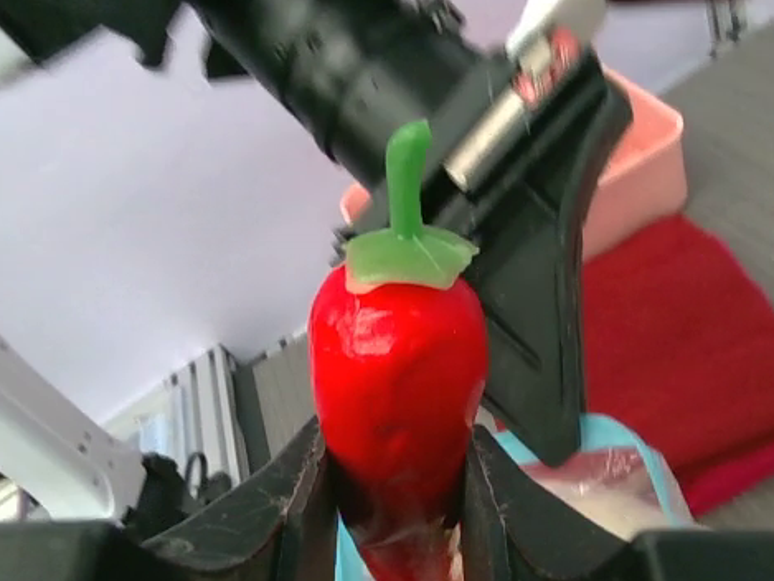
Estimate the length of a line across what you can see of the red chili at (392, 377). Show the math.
Physical span ≈ 3.0 cm
Edges: (312, 383), (486, 371)
Apparent span = √((486 - 312)² + (383 - 371)²) = 174 px
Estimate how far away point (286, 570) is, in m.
0.069
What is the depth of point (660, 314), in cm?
48.9
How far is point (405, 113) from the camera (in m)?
0.197
